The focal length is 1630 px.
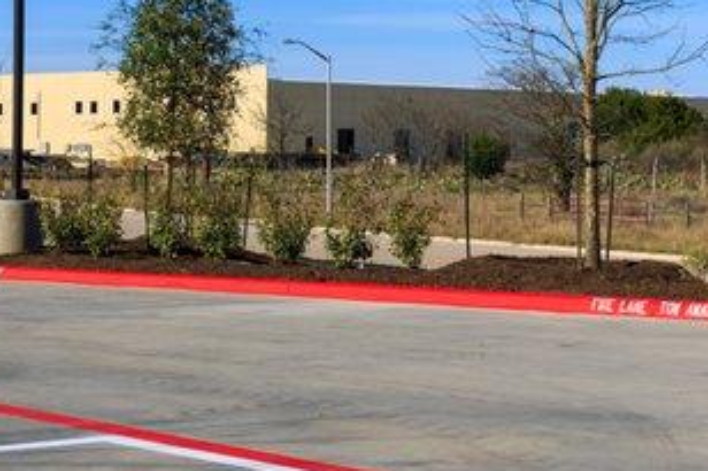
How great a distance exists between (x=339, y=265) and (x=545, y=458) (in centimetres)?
1415

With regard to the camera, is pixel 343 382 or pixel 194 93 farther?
pixel 194 93

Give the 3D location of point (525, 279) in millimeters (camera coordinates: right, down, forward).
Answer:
(2172, 555, 20744)

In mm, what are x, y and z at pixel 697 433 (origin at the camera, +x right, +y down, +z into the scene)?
(2173, 1250, 10334)

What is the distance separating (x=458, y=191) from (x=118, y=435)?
49533 mm

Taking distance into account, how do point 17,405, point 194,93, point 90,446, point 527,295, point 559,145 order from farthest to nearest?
1. point 194,93
2. point 559,145
3. point 527,295
4. point 17,405
5. point 90,446

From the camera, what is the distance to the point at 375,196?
52.3m

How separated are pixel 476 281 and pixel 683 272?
2652 mm

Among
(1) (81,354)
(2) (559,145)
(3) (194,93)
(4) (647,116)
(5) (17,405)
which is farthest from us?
(4) (647,116)

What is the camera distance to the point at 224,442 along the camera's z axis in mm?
9769

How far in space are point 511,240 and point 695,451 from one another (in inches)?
1111

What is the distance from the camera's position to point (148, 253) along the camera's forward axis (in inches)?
1008

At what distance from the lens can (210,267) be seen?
23.3m

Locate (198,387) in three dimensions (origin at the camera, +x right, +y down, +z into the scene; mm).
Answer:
(-1168, 1142, 12259)

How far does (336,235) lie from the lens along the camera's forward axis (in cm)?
2369

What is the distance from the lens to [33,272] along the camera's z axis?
78.9 feet

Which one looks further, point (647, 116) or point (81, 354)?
point (647, 116)

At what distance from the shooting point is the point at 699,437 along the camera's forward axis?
1015 centimetres

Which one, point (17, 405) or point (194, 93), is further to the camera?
point (194, 93)

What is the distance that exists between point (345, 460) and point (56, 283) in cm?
1499

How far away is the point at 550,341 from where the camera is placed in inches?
625

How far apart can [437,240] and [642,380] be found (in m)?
26.4

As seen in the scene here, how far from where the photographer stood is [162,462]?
9.02 m
